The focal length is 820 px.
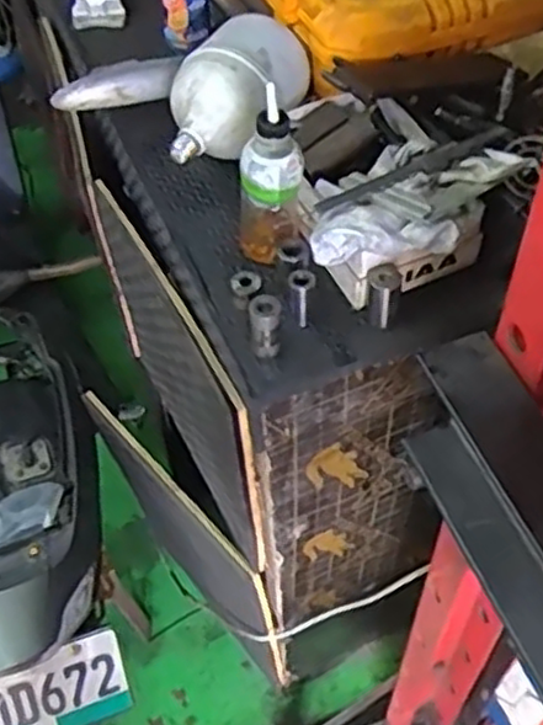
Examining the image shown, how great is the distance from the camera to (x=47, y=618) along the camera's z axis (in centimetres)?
96.1

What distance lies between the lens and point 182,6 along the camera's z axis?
967mm

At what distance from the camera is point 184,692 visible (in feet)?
4.805

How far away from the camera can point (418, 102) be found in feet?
2.688

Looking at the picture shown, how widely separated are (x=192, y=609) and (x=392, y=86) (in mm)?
1077

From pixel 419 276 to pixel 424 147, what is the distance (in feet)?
0.414

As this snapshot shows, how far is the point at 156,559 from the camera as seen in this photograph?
1.600 m

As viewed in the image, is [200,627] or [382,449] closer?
[382,449]

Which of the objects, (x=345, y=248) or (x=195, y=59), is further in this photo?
(x=195, y=59)

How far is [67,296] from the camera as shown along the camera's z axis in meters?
1.798

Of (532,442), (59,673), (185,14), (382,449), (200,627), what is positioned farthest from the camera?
(200,627)

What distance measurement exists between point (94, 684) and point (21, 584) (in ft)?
0.750

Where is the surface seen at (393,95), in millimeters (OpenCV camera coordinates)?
(122, -267, 800)

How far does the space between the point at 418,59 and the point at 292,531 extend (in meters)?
0.549

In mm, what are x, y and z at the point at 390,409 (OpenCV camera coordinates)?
(121, 47, 828)

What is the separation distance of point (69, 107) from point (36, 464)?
1.627 ft

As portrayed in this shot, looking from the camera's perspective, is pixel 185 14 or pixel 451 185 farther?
pixel 185 14

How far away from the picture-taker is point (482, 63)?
2.797 ft

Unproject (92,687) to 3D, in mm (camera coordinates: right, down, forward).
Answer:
(-235, 427, 1109)

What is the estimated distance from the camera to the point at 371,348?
74.6 cm

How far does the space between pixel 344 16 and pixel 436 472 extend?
19.93 inches

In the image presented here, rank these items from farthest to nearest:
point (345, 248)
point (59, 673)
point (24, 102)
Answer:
point (24, 102) → point (59, 673) → point (345, 248)

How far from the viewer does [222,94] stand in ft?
2.650
